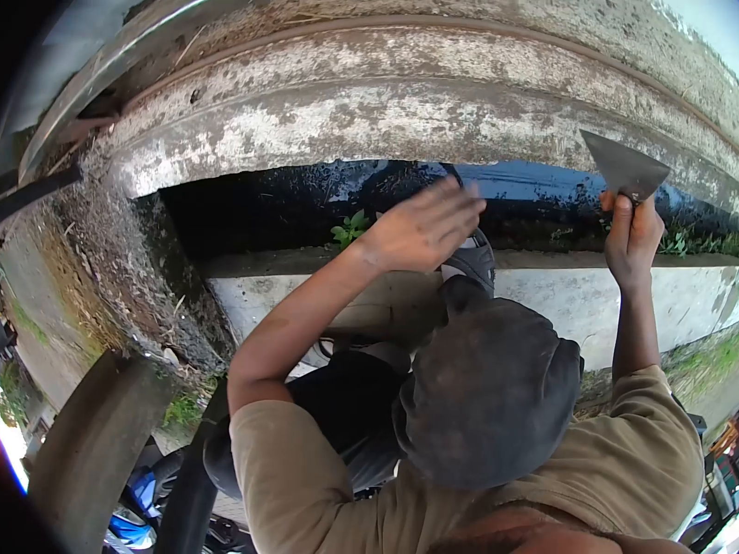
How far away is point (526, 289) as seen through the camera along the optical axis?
55.8cm

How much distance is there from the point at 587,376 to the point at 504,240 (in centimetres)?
55.7

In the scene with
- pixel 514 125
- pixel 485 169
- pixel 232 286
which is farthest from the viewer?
pixel 485 169

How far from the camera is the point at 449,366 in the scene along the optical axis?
0.544 feet

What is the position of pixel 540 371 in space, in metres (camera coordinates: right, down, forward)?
(0.103, 0.059, 0.142)

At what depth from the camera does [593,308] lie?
22.21 inches

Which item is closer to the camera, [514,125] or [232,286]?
[514,125]

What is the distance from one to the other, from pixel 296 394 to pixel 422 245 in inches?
19.09

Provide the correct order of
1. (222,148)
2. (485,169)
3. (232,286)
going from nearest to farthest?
(222,148)
(232,286)
(485,169)

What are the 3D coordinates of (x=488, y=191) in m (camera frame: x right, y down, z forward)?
(0.392, -0.289, 0.857)

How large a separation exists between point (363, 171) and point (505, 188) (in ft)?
1.593

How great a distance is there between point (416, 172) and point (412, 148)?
605mm

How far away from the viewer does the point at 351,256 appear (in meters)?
0.335

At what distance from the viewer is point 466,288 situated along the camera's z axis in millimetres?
437

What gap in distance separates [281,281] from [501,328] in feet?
1.760

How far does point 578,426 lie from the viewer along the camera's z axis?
196 millimetres

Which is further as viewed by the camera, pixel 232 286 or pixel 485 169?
pixel 485 169

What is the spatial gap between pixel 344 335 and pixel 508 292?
370 millimetres

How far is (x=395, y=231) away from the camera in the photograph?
12.32 inches

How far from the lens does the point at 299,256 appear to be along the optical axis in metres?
0.679

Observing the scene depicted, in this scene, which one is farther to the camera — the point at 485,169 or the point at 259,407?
the point at 485,169

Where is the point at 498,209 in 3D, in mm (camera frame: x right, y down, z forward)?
(429, -232, 865)

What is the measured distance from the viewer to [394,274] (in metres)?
0.577
